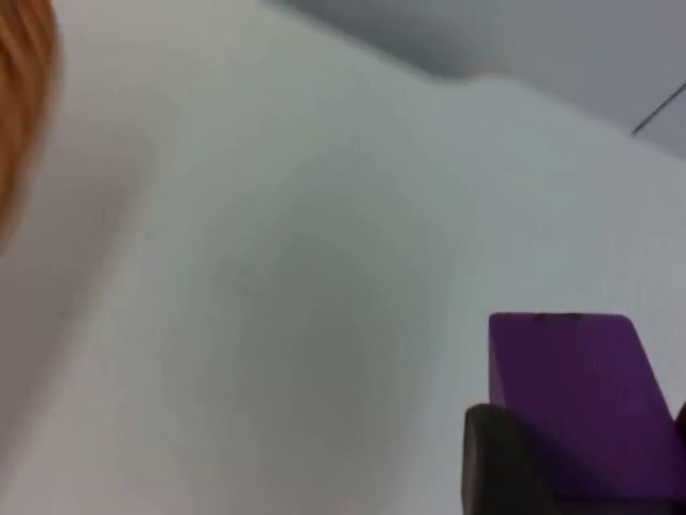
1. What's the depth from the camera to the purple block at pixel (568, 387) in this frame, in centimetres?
11.7
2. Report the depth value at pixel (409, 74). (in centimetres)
47.4
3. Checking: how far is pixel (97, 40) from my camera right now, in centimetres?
41.9
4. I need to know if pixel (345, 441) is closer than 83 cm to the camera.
yes
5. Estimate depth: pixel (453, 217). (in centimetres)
43.9
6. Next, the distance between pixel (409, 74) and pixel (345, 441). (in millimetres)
265
